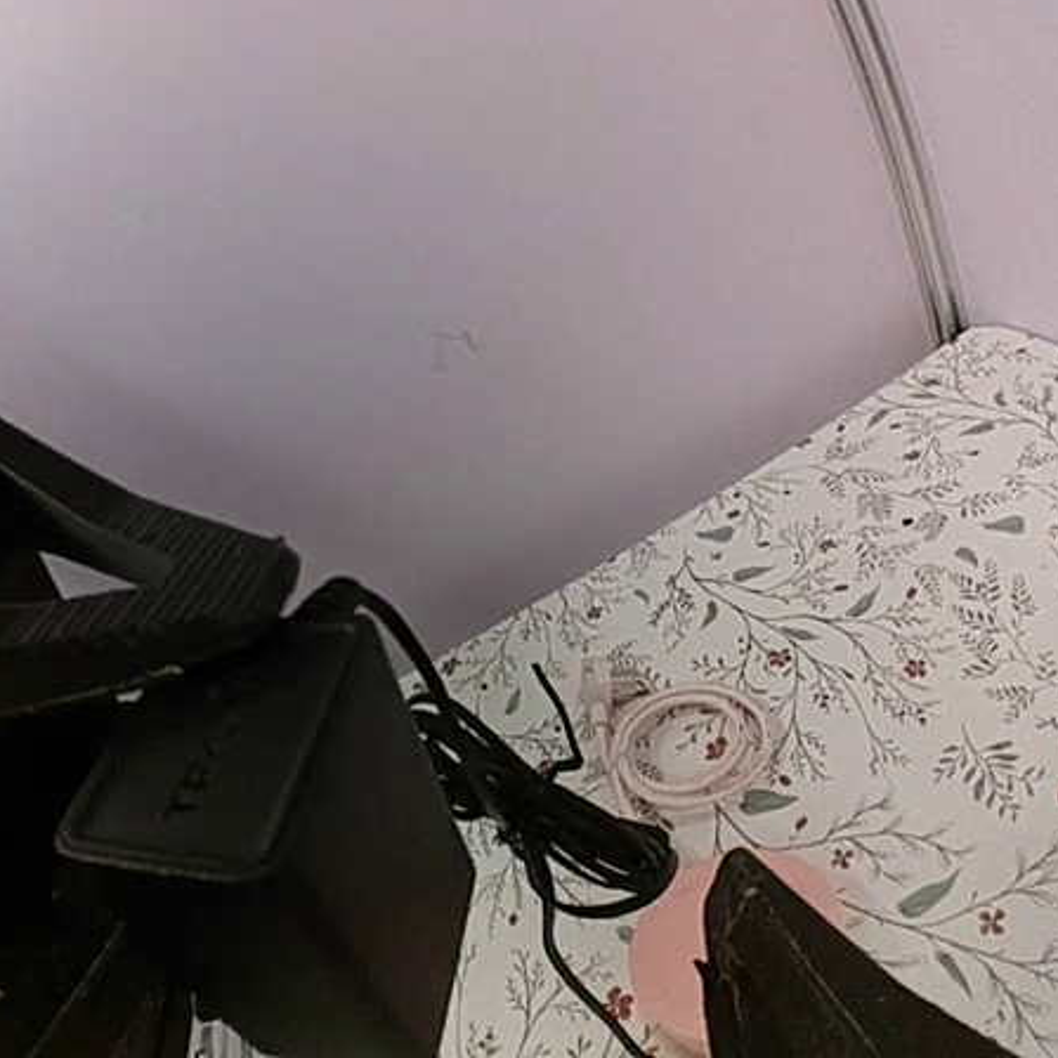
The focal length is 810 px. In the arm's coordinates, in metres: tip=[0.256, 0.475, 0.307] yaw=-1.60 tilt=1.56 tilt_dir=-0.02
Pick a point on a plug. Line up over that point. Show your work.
Plug: at (277, 856)
Spot straight below the gripper: (442, 901)
Offset right in the picture ≈ 0.003 m
Offset up in the picture ≈ -0.018 m (measured parallel to the ground, though from here the point appears above the landing spot)
Picture right, in the arm's axes = (cos(yaw), sin(yaw)) = (cos(-1.60), sin(-1.60)) = (-0.029, -1.000)
Picture up, in the arm's axes = (-sin(yaw), cos(yaw)) = (1.000, -0.029)
Move = offset right × picture right + offset up × picture up = 0.003 × (-0.029, -1.000) + (-0.018) × (1.000, -0.029) = (-0.018, -0.002) m
Target = tip + move = (0.256, 0.475) + (-0.018, -0.002) = (0.238, 0.473) m
Distance to move = √((-0.018)² + (-0.002)²) = 0.018 m
Already lined up (within 0.02 m)? 0.018 < 0.02, so yes
